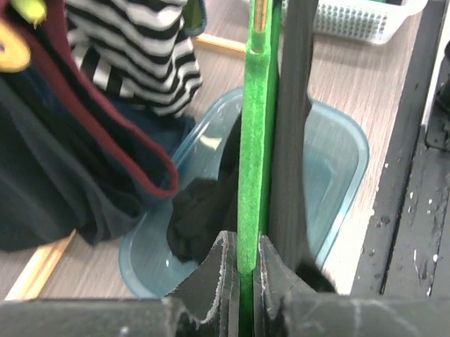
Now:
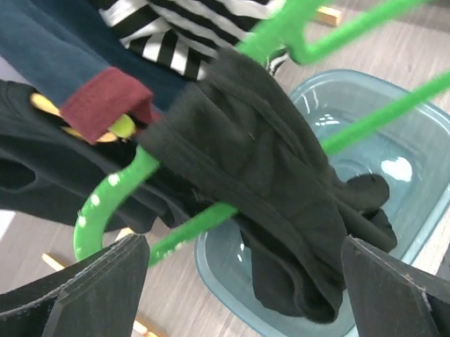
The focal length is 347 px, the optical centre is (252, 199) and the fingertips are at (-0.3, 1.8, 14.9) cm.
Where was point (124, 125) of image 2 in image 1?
[33, 2]
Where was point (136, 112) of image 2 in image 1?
out of view
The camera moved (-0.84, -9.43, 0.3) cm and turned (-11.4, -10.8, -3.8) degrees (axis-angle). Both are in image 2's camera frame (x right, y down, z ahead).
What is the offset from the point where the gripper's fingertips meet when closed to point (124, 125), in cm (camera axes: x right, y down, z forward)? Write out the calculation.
Same point in image 1: (33, 2)
Lens distortion: small
Corrected for the turn = (33, 2) rotated by (11.4, 10.8, 3.8) degrees = (108, -89)
Shift in y = -89 - 125 = -214 px
Pixels from centre = -89 - 199 = -288 px
Depth = (focal length * move down - pixels from centre * move ahead) / shift = (347 * (-9.43) - (-288) * 0.3) / (-214) = (-3272.21 - (-86.4)) / (-214) = -3185.81 / (-214) = 14.9 cm
Right of the camera = (x - centre x) * depth / focal length = (124 - 252) * 14.9 / 347 = -5.5 cm
Down from the camera = (y - centre y) * depth / focal length = (125 - 199) * 14.9 / 347 = -3.2 cm
Offset = (right, down, depth) - fingertips = (-5.5, -3.2, 14.9) - (-0.3, 1.8, 14.9) = (-5.2, -5.0, 0.0) cm
Between the fingers? no
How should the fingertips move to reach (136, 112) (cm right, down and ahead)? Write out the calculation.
Same point in image 1: out of view, so can't triangulate
Estimated depth: about 15.8 cm
Right of the camera = (x - centre x) * depth / focal length = (136 - 252) * 15.8 / 347 = -5.3 cm
Down from the camera = (y - centre y) * depth / focal length = (112 - 199) * 15.8 / 347 = -4.0 cm
Offset = (right, down, depth) - fingertips = (-5.3, -4.0, 15.8) - (-0.3, 1.8, 14.9) = (-5.0, -5.8, 0.9) cm
Between the fingers? no
